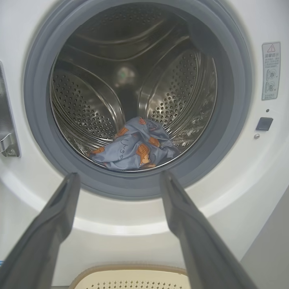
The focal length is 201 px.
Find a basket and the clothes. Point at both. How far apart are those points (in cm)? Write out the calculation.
Basket: at (129, 280), depth ≈ 41.6 cm
Clothes: at (135, 144), depth ≈ 43.6 cm
Offset across the image ≈ 28.8 cm
Depth offset = 43.6 - 41.6 = 2.0 cm
Straight-line distance = √(offset across the image² + depth offset²) = √(28.8² + 2.0²) = 28.9 cm
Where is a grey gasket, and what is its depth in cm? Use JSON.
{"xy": [39, 121], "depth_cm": 28.5}
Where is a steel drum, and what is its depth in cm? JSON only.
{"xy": [93, 105], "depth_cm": 66.6}
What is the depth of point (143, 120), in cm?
44.8
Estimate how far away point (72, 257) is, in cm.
40.1
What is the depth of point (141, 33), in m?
0.542
